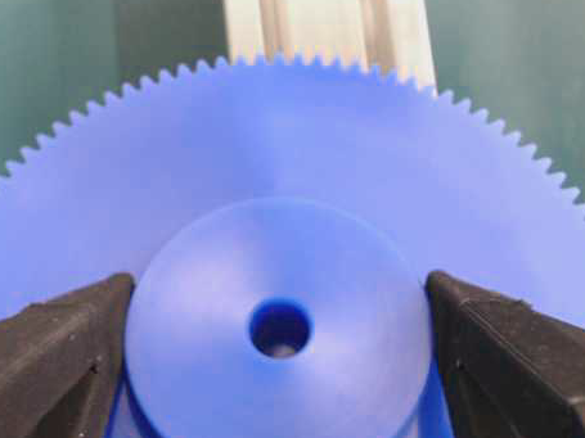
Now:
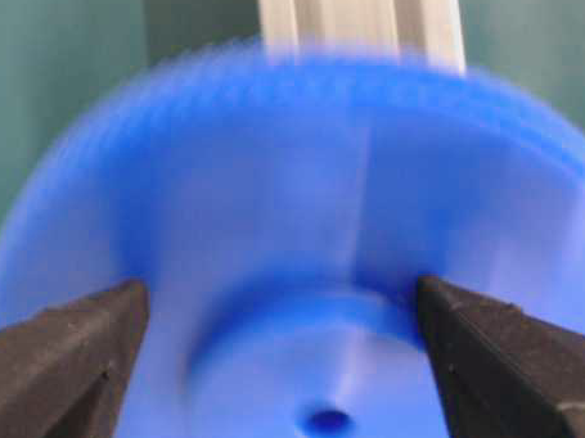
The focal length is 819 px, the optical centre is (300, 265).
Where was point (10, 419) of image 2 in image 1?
on the gripper
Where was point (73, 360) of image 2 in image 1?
on the gripper
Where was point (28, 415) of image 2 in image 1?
on the gripper
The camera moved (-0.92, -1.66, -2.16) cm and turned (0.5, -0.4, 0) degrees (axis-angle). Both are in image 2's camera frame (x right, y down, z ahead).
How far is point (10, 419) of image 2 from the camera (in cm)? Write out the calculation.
Match in image 1: it moves with the camera, so can't triangulate
Depth: about 8.9 cm
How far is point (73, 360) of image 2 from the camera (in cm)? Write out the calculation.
Match in image 1: it moves with the camera, so can't triangulate
Depth: about 11.1 cm
